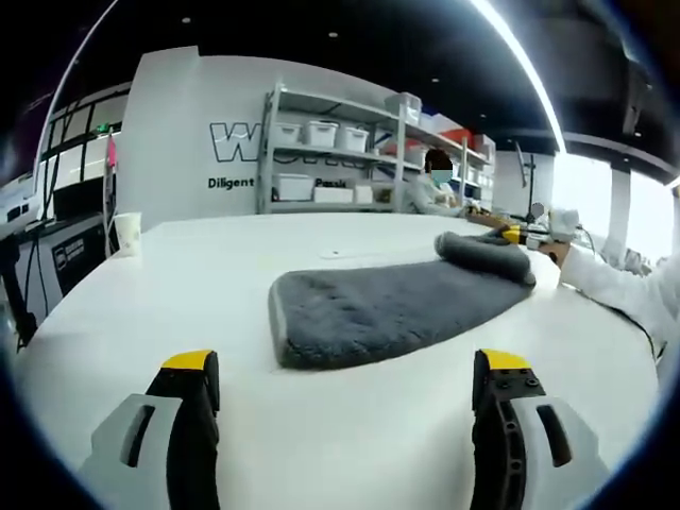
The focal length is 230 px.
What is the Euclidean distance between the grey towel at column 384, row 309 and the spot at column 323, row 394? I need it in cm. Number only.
11.1
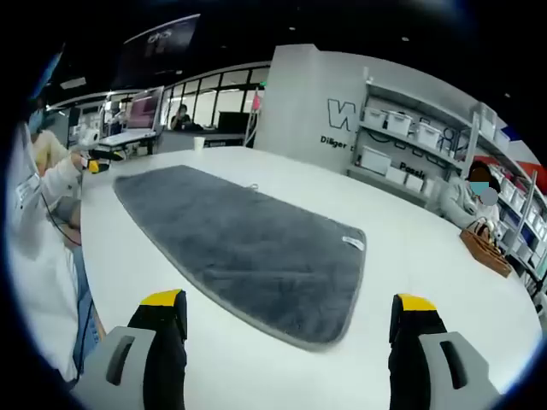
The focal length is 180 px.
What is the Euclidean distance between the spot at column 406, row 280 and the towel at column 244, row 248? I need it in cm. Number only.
31.5
